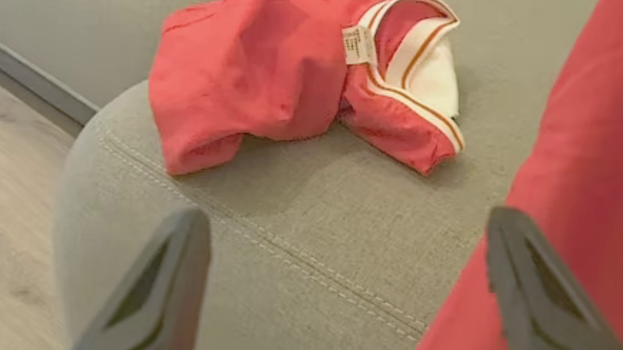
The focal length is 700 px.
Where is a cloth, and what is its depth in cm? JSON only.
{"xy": [285, 57], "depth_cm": 43.6}
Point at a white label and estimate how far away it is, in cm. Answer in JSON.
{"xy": [360, 50], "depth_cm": 46.2}
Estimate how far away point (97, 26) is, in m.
0.90
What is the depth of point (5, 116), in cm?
113.2
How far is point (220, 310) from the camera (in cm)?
43.4
